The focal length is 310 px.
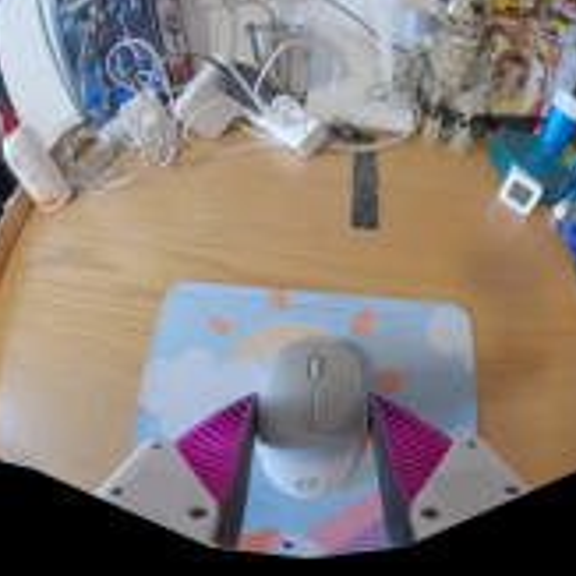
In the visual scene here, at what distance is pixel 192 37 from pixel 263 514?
58.2 centimetres

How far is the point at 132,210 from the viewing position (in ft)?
1.03

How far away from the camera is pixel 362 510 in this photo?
16.6cm

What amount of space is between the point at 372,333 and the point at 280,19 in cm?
41.2

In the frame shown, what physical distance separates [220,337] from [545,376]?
283 millimetres

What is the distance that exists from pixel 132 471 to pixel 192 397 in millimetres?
138

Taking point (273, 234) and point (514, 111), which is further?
point (514, 111)

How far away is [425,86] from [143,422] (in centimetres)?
46.6

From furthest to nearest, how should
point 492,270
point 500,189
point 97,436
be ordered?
point 500,189, point 492,270, point 97,436

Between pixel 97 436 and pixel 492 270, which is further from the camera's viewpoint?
pixel 492 270

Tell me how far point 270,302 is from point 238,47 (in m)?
0.39

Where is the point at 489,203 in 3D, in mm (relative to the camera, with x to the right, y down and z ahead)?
(223, -94, 282)

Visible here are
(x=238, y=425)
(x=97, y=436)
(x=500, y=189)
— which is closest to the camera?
(x=238, y=425)

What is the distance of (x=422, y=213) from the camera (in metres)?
0.28

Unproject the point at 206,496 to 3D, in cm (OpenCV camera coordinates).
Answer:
(-2.5, 6.2, 7.4)

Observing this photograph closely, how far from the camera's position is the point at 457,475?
0.07 m

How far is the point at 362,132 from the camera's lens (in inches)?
13.27

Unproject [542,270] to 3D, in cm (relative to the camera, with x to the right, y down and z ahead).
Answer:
(26.1, -1.6, 23.7)

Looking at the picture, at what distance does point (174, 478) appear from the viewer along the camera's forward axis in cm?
8.1

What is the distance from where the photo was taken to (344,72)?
1.234ft

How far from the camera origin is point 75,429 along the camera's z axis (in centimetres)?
20.3

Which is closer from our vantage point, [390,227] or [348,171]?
[390,227]

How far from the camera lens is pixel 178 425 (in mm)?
204
